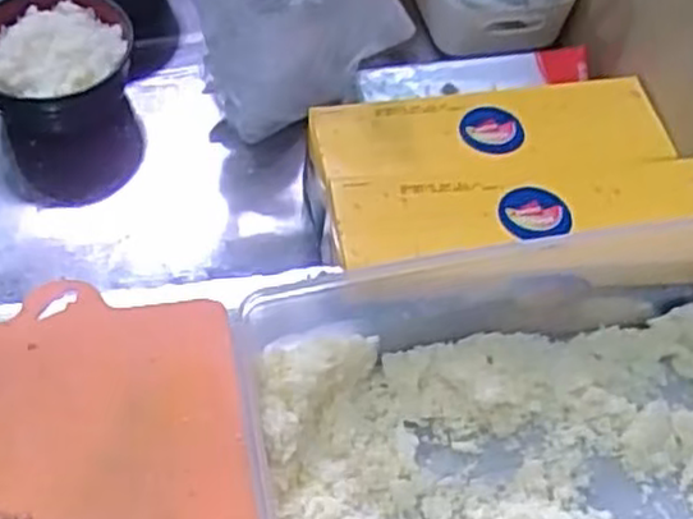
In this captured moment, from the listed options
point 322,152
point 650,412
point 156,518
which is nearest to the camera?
point 156,518

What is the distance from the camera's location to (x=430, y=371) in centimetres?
61.2

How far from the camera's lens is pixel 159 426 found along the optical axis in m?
0.59

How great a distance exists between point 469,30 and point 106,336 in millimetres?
446

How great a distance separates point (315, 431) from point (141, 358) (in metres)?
0.15

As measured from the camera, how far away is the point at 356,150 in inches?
27.42

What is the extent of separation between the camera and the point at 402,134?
0.70 meters

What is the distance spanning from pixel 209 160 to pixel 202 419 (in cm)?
29.0

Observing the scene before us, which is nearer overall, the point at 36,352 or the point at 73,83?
the point at 36,352

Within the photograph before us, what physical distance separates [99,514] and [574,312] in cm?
35.8

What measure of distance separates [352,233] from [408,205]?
4.7 centimetres

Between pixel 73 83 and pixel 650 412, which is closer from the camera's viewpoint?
pixel 650 412

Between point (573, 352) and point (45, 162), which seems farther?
point (45, 162)

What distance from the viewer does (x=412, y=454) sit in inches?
23.09

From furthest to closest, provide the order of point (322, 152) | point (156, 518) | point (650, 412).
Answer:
1. point (322, 152)
2. point (650, 412)
3. point (156, 518)

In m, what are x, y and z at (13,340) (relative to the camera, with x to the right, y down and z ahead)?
(-0.242, 0.059, 0.612)

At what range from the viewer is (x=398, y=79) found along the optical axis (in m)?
0.79

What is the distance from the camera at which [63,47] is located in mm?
730

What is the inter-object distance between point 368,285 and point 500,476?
0.16m

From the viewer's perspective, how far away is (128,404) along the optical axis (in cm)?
59.8

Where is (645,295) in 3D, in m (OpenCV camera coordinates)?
(0.209, 0.026, 0.637)

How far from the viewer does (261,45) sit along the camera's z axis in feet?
2.31

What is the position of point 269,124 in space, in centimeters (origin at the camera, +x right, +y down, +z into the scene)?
(-6.8, -11.6, 75.4)
